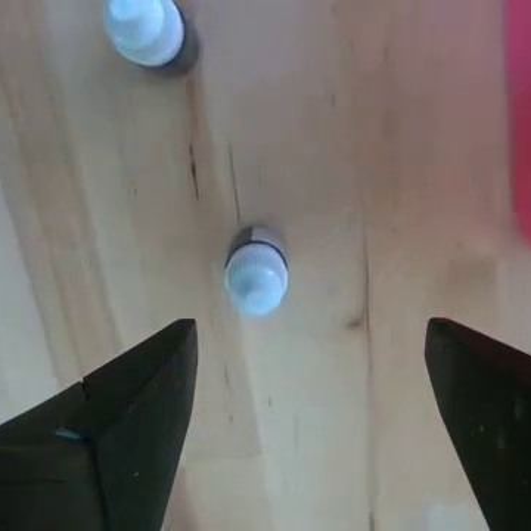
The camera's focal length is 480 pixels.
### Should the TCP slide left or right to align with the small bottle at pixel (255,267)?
left

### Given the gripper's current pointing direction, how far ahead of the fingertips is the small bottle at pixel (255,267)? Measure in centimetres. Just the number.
2.1

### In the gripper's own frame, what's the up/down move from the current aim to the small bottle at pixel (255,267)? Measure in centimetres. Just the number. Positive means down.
-1.1

